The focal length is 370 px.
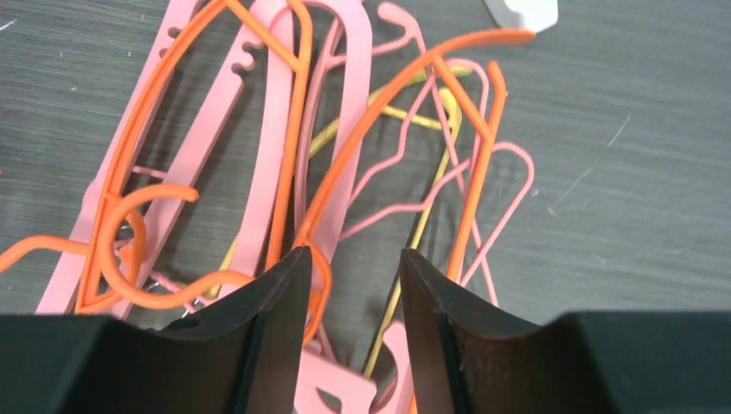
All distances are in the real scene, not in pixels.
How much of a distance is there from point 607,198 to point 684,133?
0.268 feet

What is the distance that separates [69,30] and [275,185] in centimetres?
18.0

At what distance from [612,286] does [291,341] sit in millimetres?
259

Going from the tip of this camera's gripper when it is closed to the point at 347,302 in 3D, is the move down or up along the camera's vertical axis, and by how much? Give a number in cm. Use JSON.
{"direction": "down", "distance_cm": 4.3}

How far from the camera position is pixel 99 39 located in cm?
24.7

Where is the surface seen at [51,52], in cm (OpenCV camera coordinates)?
(-20.5, -10.6, 24.4)

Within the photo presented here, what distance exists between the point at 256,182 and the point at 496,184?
0.163 metres

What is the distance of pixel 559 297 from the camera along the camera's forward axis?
0.862ft

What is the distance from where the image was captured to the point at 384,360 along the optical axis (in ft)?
0.820

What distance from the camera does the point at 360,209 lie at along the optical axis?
254 mm

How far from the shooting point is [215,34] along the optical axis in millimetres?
254

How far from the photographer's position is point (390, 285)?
254 millimetres

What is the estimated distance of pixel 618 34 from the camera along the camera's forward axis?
278 millimetres

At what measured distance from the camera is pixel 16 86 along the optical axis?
0.241 m

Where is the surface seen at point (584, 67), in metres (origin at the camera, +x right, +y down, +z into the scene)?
(0.166, -0.107, 0.274)

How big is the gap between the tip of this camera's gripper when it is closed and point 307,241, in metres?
0.056

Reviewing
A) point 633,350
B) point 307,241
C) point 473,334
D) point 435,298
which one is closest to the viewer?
point 633,350

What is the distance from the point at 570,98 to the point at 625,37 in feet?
0.221

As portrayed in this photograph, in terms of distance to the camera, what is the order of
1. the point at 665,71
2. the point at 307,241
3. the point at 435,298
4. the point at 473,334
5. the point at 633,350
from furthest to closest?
the point at 665,71 → the point at 307,241 → the point at 435,298 → the point at 473,334 → the point at 633,350

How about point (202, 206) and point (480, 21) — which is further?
point (480, 21)

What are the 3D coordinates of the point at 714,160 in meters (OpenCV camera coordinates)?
(0.267, -0.038, 0.279)

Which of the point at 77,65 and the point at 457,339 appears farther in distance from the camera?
the point at 77,65

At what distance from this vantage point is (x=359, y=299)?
0.251 meters

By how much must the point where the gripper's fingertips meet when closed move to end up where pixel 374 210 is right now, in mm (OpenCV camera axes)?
(12, -19, 106)

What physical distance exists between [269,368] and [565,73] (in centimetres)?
29.1

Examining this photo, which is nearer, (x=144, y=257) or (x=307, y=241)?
(x=307, y=241)

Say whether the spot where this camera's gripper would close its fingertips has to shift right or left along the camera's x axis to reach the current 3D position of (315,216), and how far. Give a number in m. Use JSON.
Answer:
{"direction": "left", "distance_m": 0.022}
